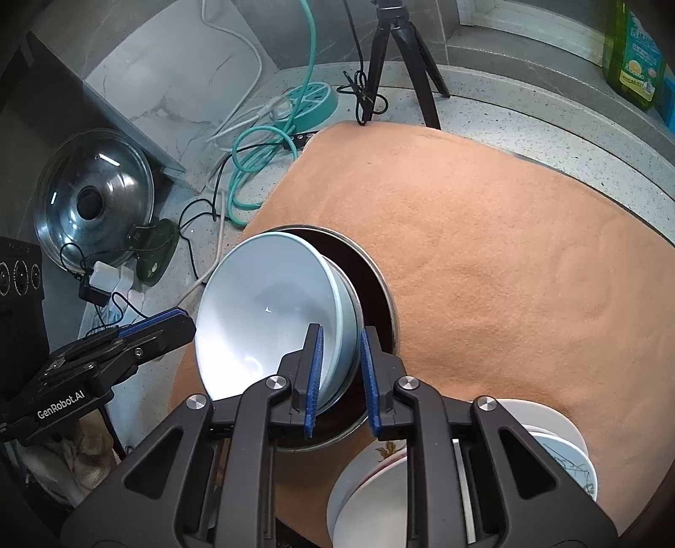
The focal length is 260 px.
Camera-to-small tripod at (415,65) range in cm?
approximately 19.2 centimeters
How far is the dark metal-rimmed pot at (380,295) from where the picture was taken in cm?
approximately 13.6 centimeters
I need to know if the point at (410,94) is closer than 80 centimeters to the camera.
yes
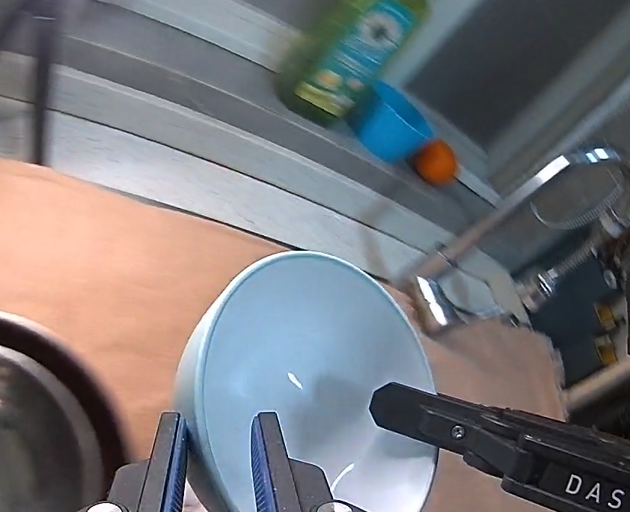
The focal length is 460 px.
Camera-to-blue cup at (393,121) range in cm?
approximately 55.7 centimeters
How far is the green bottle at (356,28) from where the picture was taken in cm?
approximately 44.6 centimeters
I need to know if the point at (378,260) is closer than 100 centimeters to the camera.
yes
